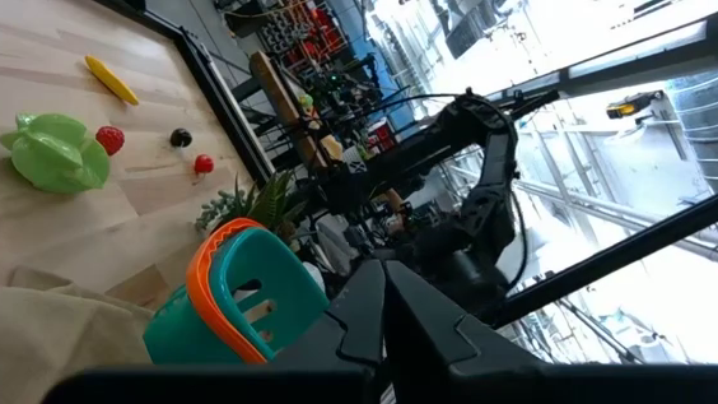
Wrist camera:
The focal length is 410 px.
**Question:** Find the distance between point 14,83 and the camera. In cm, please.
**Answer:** 31.5 centimetres

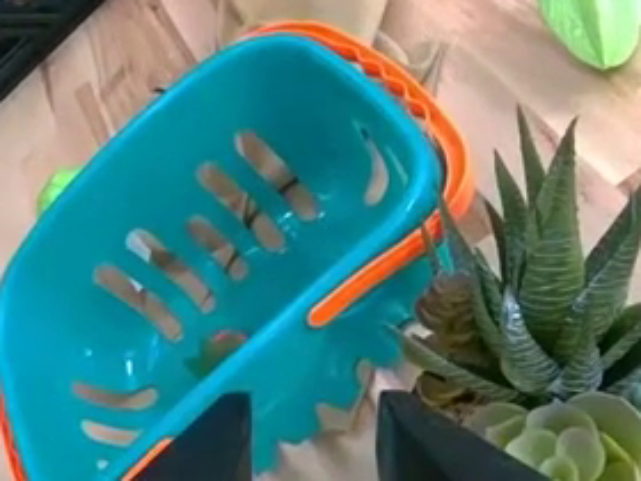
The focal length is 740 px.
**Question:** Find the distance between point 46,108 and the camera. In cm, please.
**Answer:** 63.1 centimetres

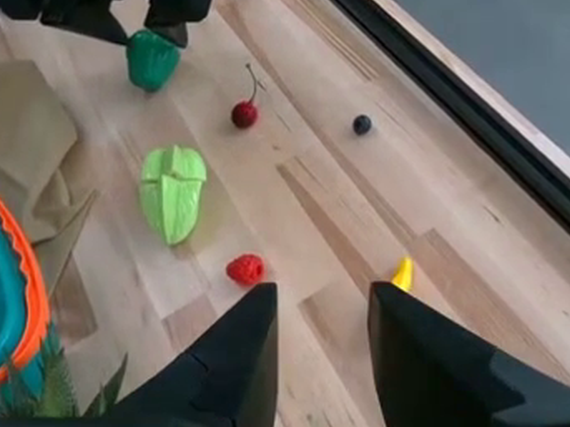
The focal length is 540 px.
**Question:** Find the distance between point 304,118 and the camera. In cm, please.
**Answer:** 45.9 centimetres

